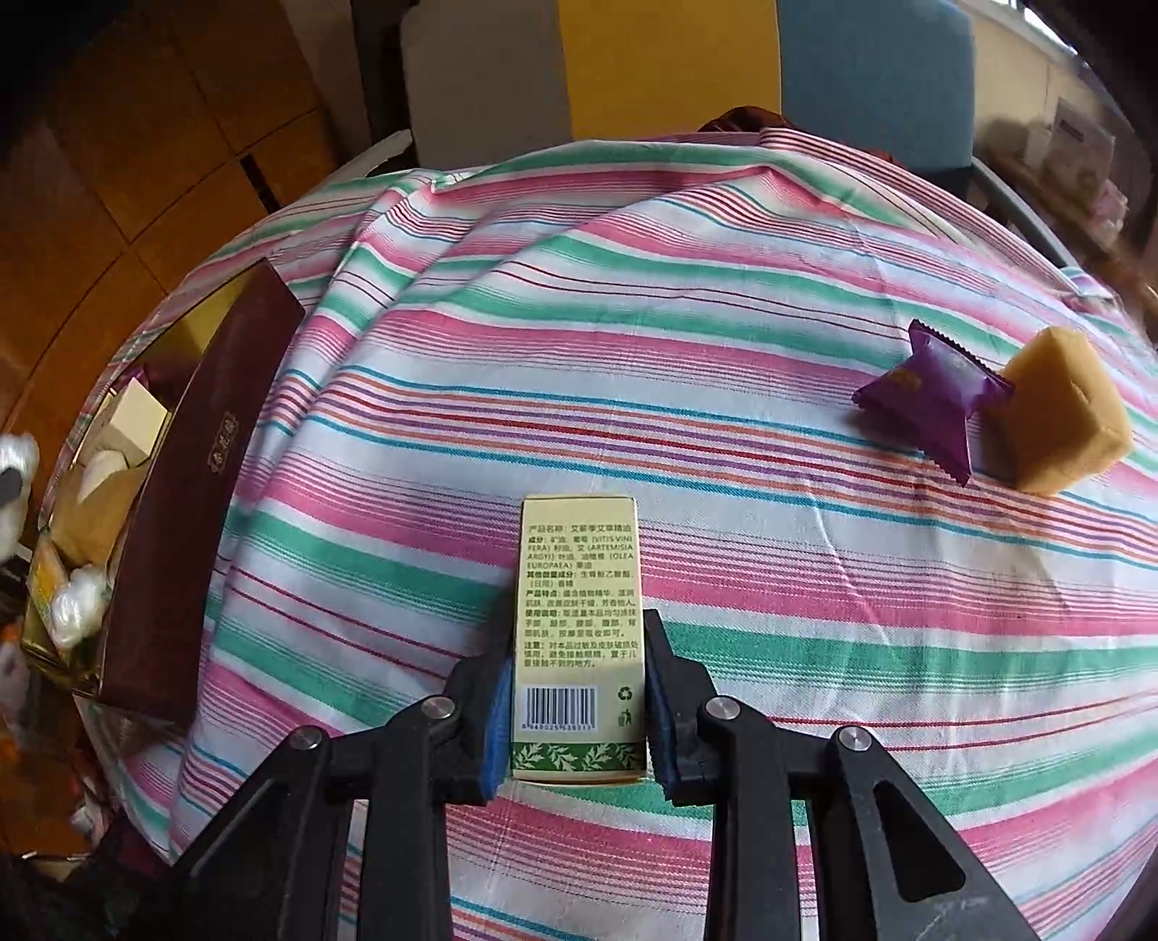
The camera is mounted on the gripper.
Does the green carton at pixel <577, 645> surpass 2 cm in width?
Yes.
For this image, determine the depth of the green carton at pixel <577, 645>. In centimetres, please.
10.2 cm.
